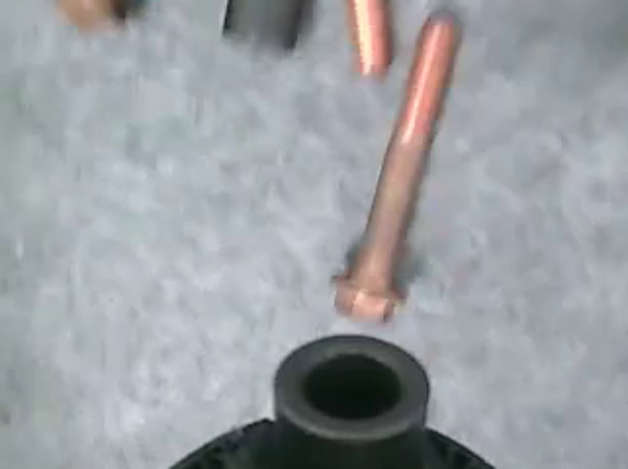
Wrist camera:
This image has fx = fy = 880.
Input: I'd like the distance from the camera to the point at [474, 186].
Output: 22.9 cm
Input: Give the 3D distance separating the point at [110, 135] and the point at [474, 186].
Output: 9.7 cm
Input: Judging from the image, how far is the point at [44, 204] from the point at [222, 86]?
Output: 5.9 cm
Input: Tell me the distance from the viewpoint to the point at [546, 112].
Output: 22.3 cm
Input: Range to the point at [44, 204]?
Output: 24.8 cm
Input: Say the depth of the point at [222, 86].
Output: 23.5 cm
